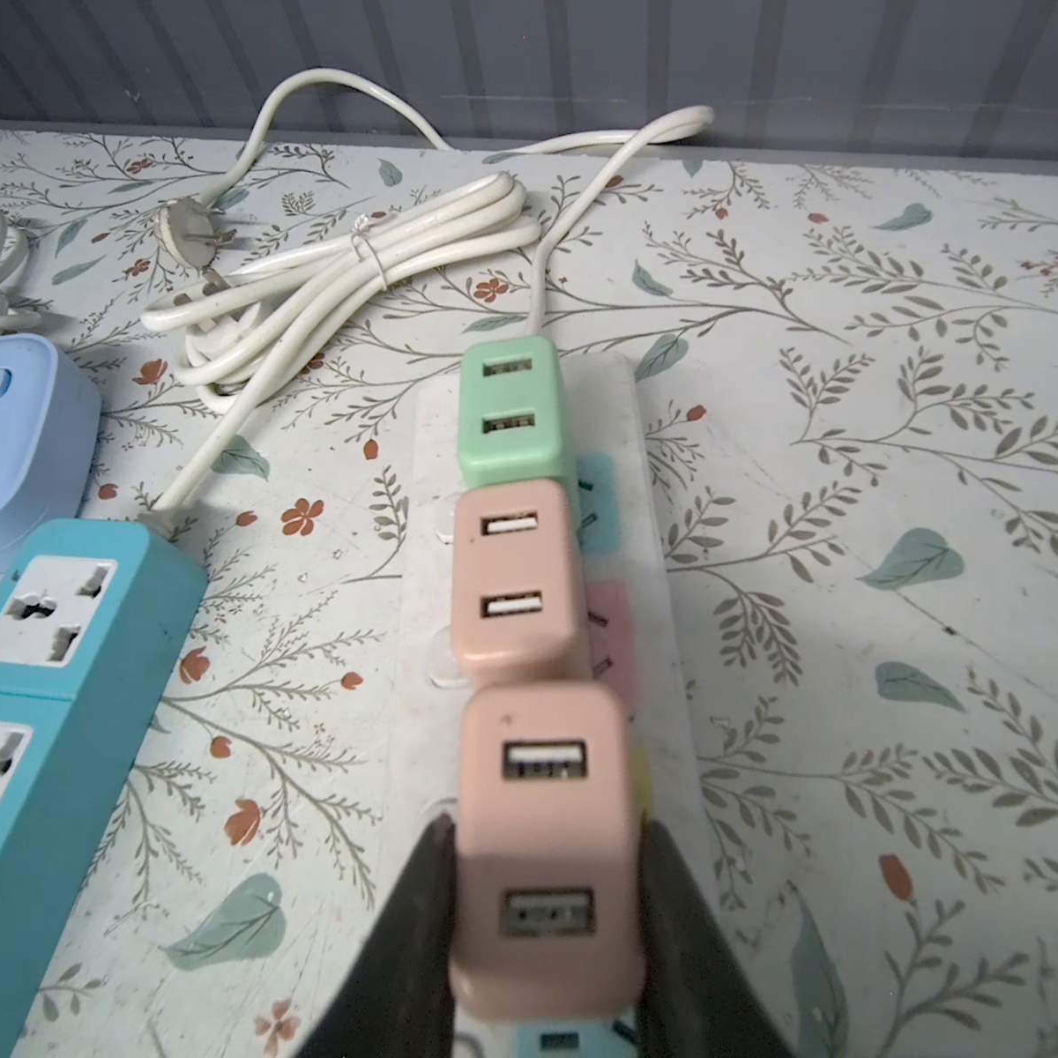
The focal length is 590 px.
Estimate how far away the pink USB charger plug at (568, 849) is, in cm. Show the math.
True size ≈ 2.6 cm
Endpoints: (456, 852), (638, 848)
Apparent size = √((638 - 456)² + (852 - 848)²) = 182 px
Depth = focal length × true size / apparent size = 590 × 2.6 / 182 = 8.4 cm
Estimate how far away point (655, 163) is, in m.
0.317
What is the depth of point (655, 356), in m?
0.249
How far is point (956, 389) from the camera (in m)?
0.221
